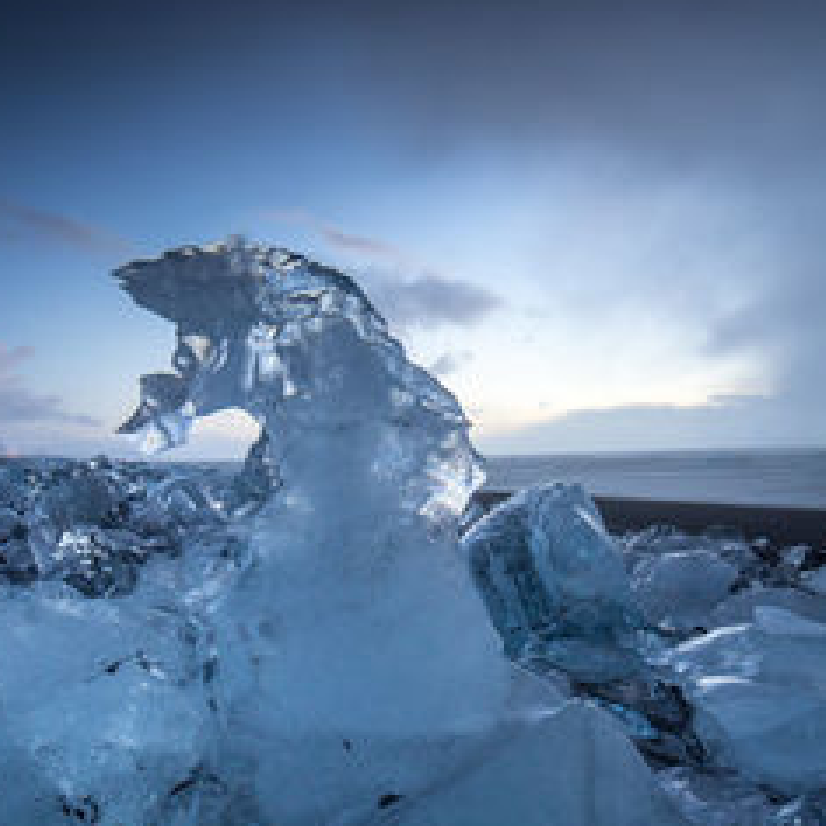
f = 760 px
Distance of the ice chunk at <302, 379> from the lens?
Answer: 76.0 centimeters
